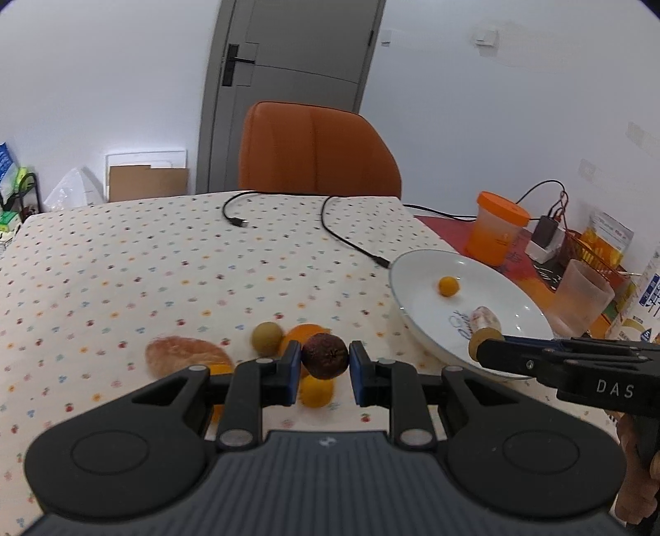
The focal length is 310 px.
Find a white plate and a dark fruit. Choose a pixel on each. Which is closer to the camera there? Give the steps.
White plate: pixel (436, 319), depth ≈ 31.3 cm
Dark fruit: pixel (324, 356), depth ≈ 14.0 cm
Depths: 14.0 < 31.3
Closer: dark fruit
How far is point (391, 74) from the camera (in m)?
1.33
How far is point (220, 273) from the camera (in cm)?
31.1
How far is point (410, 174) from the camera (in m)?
1.33
